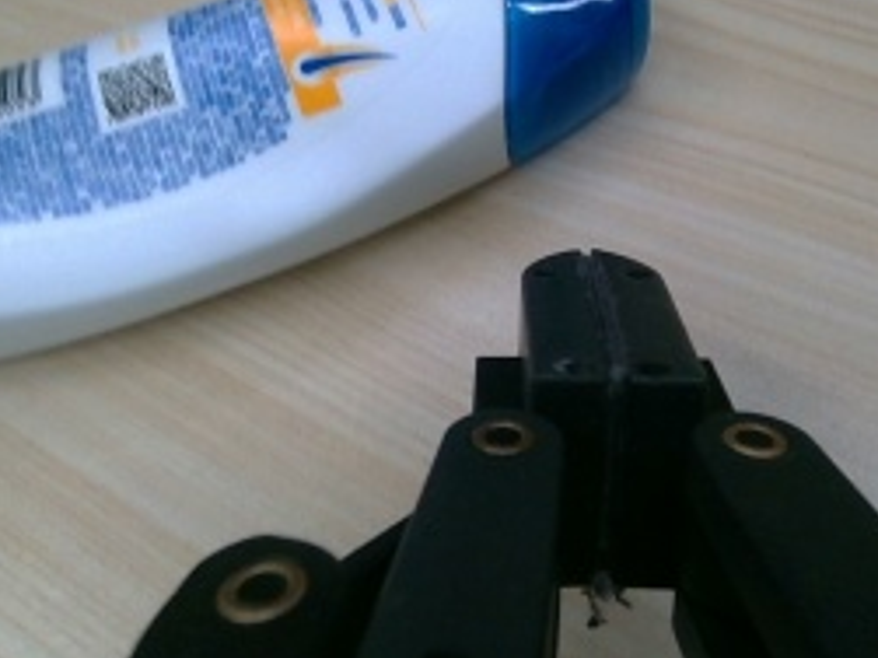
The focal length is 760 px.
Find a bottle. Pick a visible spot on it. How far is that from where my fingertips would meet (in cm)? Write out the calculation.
Where the fingertips would meet: pixel (569, 299), depth ≈ 11.2 cm
Bottle: pixel (43, 201), depth ≈ 13.0 cm
Ahead = object depth - fingertip depth = 13.0 - 11.2 = 1.8 cm
Right of the fingertips ≈ -8.9 cm
Down from the fingertips ≈ -1.6 cm
Straight-line distance = √(ahead² + right² + down²) = √(1.8² + (-8.9)² + (-1.6)²) = 9.2 cm
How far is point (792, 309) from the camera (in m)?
0.143
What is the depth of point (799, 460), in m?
0.067
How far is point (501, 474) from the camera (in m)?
0.065
